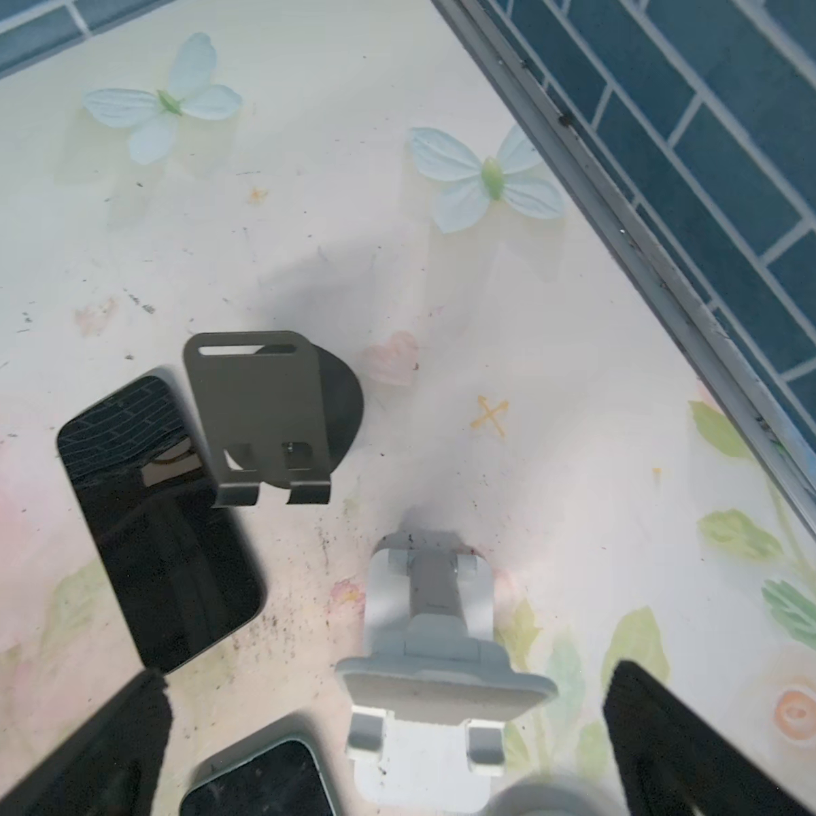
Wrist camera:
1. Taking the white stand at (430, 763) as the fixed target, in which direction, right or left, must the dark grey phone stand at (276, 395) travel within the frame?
Right.
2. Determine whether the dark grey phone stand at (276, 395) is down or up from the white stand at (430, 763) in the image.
Up.
